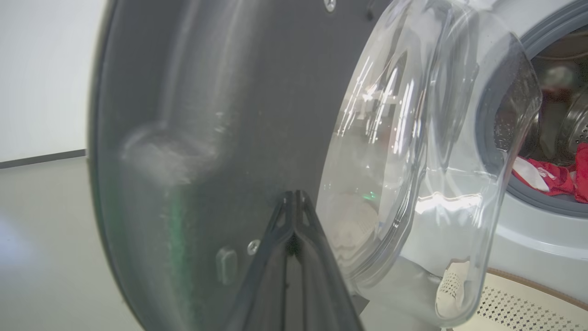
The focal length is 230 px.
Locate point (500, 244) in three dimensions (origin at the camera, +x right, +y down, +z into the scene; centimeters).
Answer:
(42.6, 13.7, 44.6)

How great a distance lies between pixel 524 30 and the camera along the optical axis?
0.301 meters

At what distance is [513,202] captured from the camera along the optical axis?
414 mm

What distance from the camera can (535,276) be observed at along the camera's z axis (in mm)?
431

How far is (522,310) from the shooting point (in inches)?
18.15

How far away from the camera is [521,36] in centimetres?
30.5

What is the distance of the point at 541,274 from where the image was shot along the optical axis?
42.3 cm

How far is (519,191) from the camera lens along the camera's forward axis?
1.316 ft

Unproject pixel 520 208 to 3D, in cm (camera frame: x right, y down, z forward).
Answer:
(43.5, 5.9, 41.1)

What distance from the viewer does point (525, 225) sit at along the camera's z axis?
0.417 metres

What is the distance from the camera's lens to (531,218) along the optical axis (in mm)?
406
